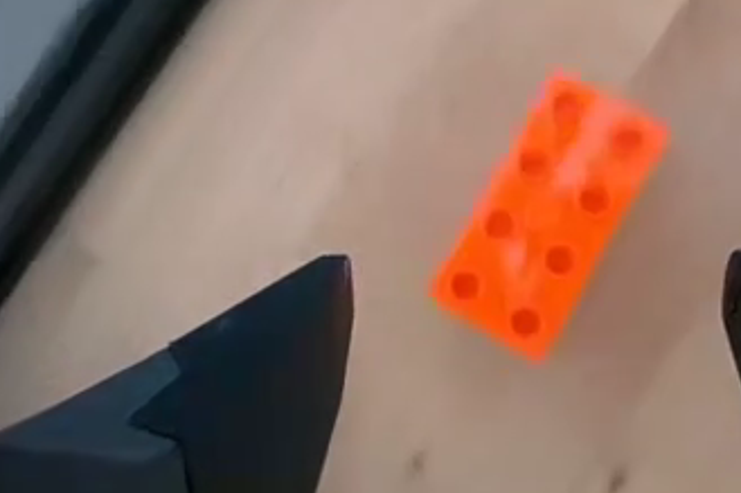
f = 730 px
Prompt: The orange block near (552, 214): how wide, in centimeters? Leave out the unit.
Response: 3.0

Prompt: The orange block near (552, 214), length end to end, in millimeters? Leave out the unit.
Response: 62

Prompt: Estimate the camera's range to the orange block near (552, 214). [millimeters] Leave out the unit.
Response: 167

